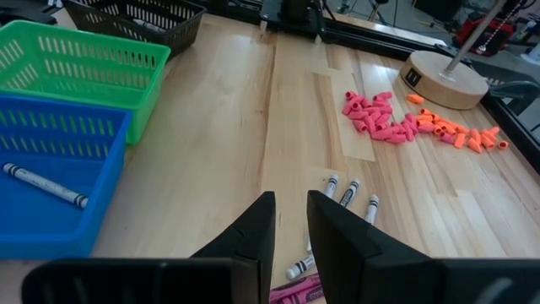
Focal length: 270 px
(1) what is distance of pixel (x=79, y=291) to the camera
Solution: Relative to the camera, pixel (x=79, y=291) sits at a depth of 35mm.
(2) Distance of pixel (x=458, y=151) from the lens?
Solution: Along the camera's viewing axis, pixel (x=458, y=151) is 376mm out.
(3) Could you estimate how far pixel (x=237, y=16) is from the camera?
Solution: In this image, the depth of pixel (x=237, y=16) is roughly 514mm.
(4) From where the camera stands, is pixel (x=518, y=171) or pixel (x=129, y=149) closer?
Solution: Pixel (x=518, y=171) and pixel (x=129, y=149) differ in depth, and the closer of them is pixel (x=129, y=149).
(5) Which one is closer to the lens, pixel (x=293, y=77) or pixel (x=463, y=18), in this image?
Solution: Of pixel (x=293, y=77) and pixel (x=463, y=18), nearest the camera position is pixel (x=293, y=77).
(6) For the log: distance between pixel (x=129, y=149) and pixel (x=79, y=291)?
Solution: The distance separating pixel (x=129, y=149) and pixel (x=79, y=291) is roughly 253mm.
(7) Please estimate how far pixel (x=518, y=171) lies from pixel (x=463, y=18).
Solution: The estimated distance from pixel (x=463, y=18) to pixel (x=518, y=171) is 4436mm.
